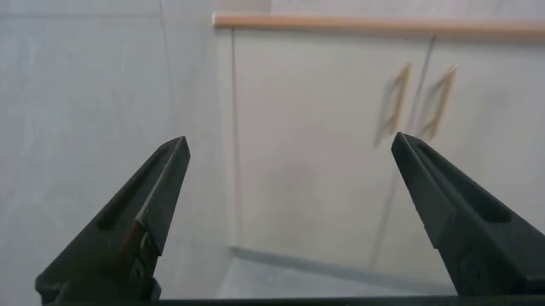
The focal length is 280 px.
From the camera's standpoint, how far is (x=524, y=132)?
0.545 meters

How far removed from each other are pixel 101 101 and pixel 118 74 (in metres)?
0.046

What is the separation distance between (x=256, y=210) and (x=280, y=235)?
0.342 ft

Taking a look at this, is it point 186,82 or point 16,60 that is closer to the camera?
point 16,60

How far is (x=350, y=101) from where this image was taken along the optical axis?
58.2 cm

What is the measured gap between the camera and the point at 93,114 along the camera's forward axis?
0.329m

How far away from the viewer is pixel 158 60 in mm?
428

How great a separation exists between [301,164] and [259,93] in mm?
195

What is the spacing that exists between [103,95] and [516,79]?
2.222 feet

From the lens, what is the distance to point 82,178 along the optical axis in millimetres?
323

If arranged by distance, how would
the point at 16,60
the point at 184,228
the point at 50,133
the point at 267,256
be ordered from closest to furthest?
the point at 16,60 → the point at 50,133 → the point at 184,228 → the point at 267,256

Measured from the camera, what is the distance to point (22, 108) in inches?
10.06

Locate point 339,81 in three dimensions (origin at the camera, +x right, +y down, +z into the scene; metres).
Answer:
(0.139, -0.151, 0.566)

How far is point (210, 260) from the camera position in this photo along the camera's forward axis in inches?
27.88

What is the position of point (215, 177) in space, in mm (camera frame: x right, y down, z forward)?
(-132, 52, 670)

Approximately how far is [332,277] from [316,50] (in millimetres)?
678

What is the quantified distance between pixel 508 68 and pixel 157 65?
60.8cm

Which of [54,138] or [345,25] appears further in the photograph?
[345,25]

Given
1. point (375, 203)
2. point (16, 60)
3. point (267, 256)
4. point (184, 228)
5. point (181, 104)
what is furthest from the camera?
point (267, 256)

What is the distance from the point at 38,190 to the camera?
0.279 metres

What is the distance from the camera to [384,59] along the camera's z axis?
0.531 meters

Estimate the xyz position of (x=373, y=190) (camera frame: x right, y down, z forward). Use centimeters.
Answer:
(24.7, 8.5, 67.1)

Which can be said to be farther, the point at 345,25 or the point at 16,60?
the point at 345,25
